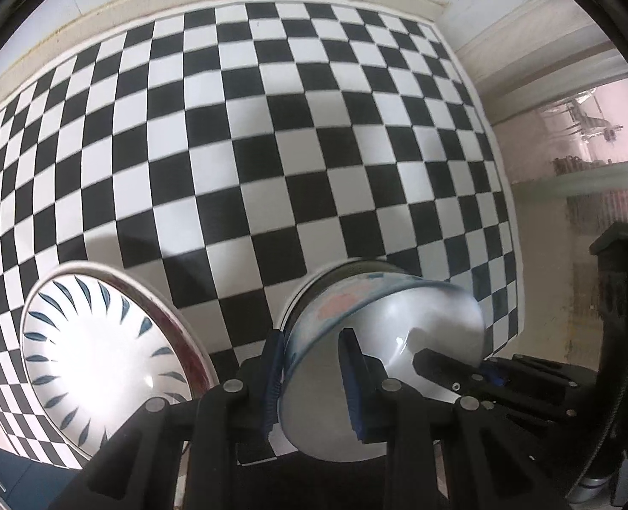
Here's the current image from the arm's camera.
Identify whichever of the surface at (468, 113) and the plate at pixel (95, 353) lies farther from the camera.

the surface at (468, 113)

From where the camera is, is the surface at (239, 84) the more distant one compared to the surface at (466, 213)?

no

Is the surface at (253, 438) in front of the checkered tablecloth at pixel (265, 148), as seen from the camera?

yes

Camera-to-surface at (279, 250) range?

approximately 0.217 metres

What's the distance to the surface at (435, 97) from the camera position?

approximately 0.267 metres

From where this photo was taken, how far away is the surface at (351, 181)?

approximately 0.234 metres

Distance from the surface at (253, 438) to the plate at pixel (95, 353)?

approximately 0.206 metres

